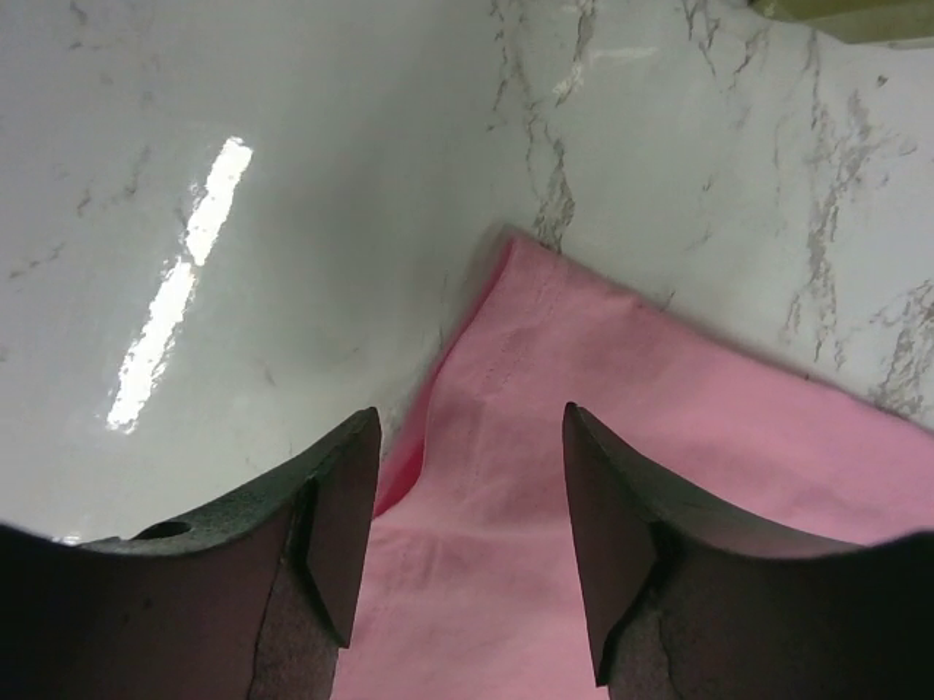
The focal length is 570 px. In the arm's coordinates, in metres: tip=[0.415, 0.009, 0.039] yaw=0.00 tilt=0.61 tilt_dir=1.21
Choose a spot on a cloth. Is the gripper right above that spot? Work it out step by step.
Cloth: at (511, 423)
Where the gripper would land: (448, 388)
Gap right in the image: about 0.021 m
Gap up in the image: about -0.014 m
Image right, in the arm's axes = (cos(yaw), sin(yaw)) = (cos(0.00), sin(0.00)) = (1.000, 0.000)
Image up, in the arm's axes = (-sin(yaw), cos(yaw)) = (0.000, 1.000)
Move = gap right * image right + gap up * image up = 0.021 * (1.000, 0.000) + (-0.014) * (0.000, 1.000) = (0.021, -0.014) m
New position = tip + move = (0.415, 0.009) + (0.021, -0.014) = (0.436, -0.005) m
Length of the move = sqrt(0.021^2 + (-0.014)^2) = 0.025 m
Lined up (within 0.02 m)? 0.025 >= 0.02, so no
